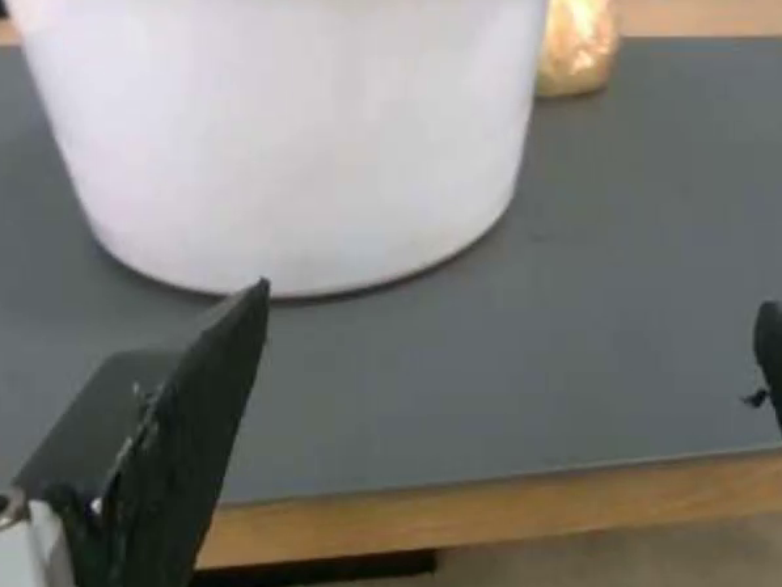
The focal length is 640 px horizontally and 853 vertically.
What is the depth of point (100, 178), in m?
0.219
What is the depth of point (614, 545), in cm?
116.9
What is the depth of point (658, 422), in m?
0.187
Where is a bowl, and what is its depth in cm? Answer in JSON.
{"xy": [278, 84], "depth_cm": 18.9}
